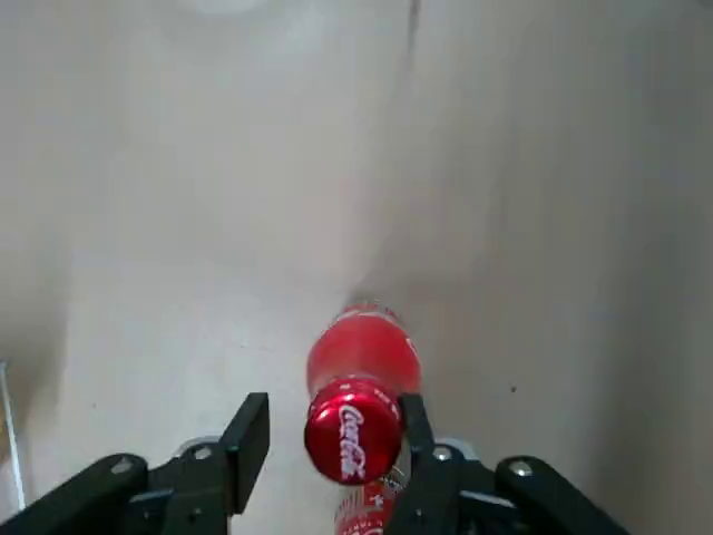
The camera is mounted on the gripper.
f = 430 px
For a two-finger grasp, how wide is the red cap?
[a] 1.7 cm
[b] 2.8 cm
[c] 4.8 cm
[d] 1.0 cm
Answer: b
